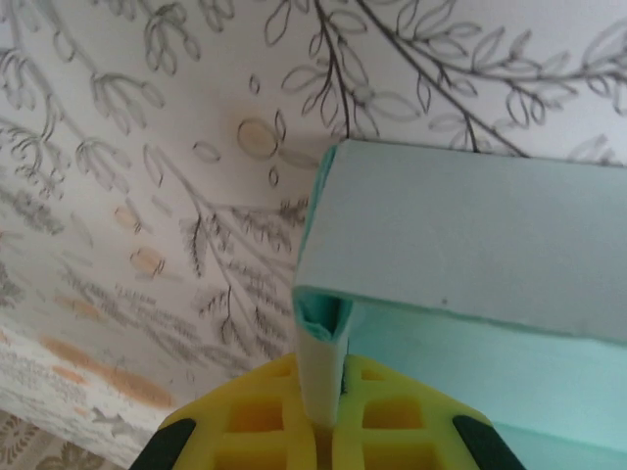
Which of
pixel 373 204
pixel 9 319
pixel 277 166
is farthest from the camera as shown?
pixel 9 319

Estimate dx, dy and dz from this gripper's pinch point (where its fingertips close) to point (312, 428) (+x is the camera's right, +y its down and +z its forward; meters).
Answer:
(-0.003, -0.004, -0.033)

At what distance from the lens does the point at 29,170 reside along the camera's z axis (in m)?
0.108

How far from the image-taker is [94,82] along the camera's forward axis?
8.2cm

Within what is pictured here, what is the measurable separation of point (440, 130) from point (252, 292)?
75 mm

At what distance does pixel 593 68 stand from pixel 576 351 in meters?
0.071

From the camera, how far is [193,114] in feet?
0.264

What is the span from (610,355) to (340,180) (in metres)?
0.084

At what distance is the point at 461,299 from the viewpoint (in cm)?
4.8

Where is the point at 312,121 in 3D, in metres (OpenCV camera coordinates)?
(-0.001, -0.022, 0.074)

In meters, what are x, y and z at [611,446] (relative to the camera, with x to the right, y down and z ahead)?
(0.095, 0.068, 0.122)

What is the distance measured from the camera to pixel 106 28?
0.239 feet

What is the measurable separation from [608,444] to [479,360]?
0.196ft

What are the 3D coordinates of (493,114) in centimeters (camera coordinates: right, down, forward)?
(3.0, -2.1, 6.4)

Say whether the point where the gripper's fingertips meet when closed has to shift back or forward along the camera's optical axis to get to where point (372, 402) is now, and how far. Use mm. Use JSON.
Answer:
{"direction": "back", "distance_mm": 24}

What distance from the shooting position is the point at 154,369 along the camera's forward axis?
0.617 ft

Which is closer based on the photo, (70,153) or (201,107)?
(201,107)

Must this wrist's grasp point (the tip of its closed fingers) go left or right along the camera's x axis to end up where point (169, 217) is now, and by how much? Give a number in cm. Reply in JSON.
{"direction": "left", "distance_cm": 4.3}

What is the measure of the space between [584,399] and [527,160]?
0.082m

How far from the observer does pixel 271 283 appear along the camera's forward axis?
11.3cm

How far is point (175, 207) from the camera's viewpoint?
4.02 inches

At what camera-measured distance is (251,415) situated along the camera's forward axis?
0.230ft

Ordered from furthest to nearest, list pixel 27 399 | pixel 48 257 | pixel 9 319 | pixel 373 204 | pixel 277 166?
pixel 27 399
pixel 9 319
pixel 48 257
pixel 277 166
pixel 373 204

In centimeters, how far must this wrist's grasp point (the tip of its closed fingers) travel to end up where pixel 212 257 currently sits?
4.7

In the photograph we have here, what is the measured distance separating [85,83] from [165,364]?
0.448 ft

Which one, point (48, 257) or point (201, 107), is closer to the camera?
point (201, 107)
